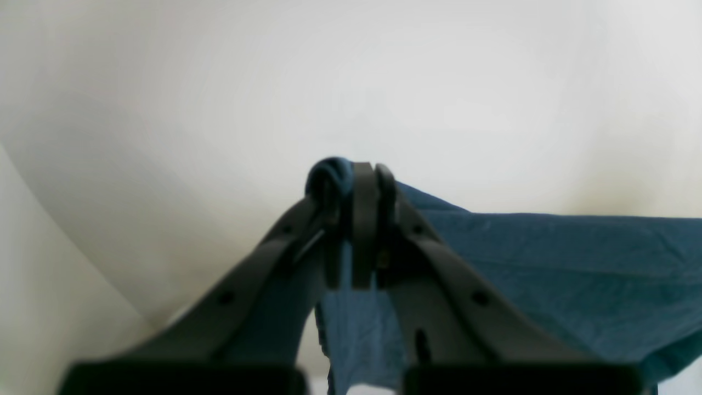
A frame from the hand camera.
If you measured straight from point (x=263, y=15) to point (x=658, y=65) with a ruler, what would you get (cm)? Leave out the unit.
69.2

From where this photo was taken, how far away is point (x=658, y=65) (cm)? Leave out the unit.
53.1

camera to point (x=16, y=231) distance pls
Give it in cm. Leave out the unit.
48.4

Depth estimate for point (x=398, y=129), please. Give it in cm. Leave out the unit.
53.0

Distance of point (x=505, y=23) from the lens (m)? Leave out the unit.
0.467

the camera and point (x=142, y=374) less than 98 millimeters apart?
Yes.

